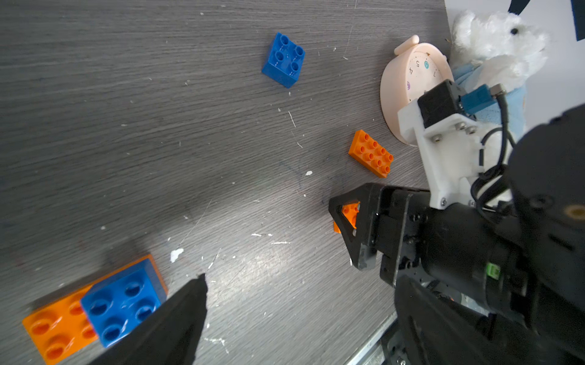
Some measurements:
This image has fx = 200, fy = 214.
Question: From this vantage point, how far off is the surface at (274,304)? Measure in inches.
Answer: around 7.8 inches

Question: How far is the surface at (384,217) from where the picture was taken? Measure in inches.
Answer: around 5.9 inches

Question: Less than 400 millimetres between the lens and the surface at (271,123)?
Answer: yes

